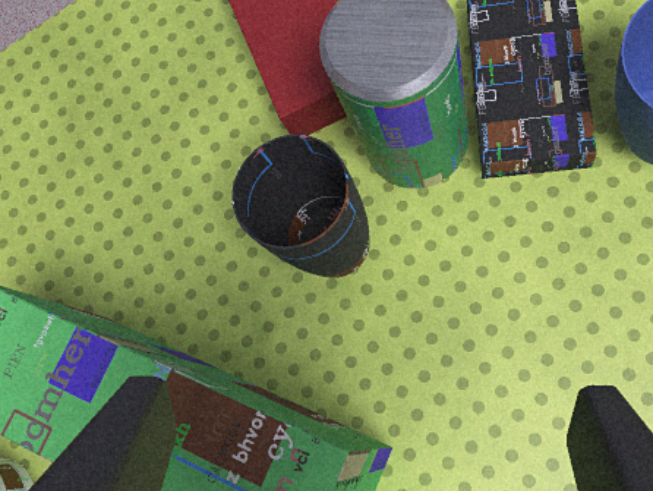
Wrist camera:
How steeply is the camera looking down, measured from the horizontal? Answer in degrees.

68°

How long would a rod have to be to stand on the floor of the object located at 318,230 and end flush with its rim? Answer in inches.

3.5 in

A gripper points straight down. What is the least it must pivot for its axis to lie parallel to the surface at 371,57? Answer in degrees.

90°

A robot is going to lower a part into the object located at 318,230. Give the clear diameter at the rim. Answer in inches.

2.3 in

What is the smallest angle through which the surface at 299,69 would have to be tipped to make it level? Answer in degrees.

0°

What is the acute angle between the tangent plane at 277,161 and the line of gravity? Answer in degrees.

1°

